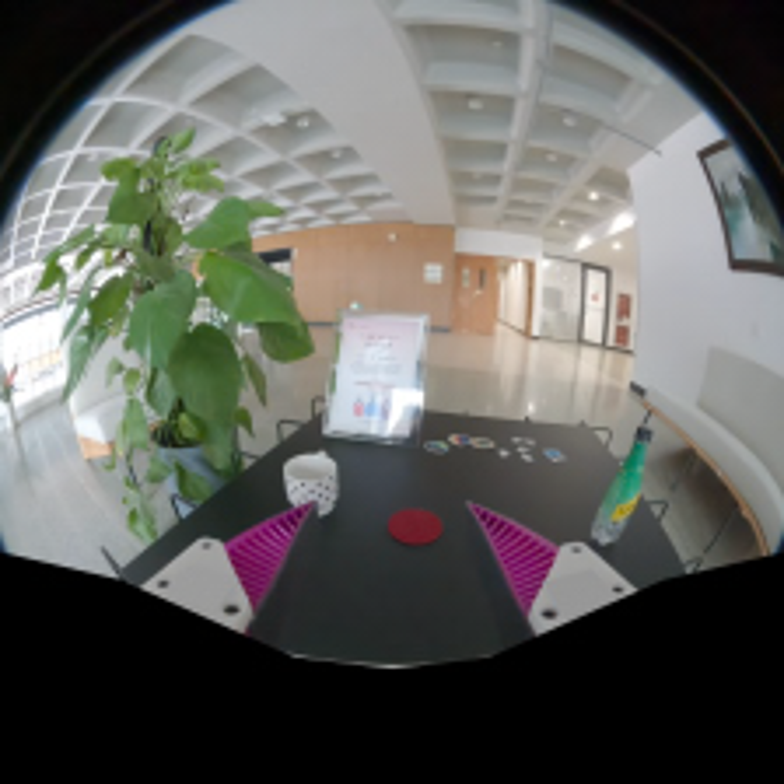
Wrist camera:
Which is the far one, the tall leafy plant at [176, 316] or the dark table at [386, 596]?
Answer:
tall leafy plant
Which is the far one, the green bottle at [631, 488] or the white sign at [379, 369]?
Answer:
white sign
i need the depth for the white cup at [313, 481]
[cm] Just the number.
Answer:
44.2
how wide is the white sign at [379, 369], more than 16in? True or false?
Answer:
False.
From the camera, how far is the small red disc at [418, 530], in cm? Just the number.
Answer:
45.1
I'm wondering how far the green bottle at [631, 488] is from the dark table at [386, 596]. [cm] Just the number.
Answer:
38.9
